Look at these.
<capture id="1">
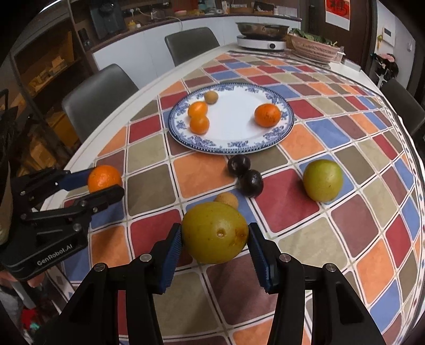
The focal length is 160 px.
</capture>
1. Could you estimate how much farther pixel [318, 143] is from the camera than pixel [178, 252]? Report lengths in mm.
113 millimetres
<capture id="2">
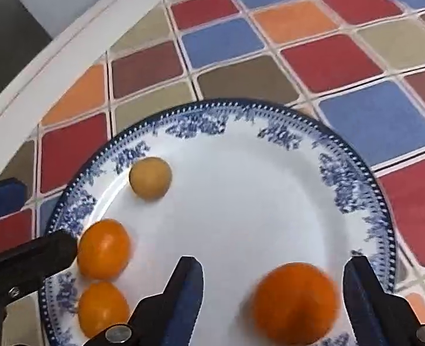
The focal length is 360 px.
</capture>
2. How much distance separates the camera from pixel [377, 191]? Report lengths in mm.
191 millimetres
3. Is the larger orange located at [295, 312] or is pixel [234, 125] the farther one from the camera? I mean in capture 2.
Pixel [234, 125]
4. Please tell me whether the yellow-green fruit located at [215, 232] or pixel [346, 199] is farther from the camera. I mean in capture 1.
Pixel [346, 199]
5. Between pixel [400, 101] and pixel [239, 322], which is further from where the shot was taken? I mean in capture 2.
Pixel [400, 101]
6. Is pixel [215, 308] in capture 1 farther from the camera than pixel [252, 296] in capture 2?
No
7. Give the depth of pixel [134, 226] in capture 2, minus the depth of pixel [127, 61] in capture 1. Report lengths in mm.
-463 millimetres
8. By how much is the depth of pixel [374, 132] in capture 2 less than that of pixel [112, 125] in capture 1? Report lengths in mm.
94 millimetres
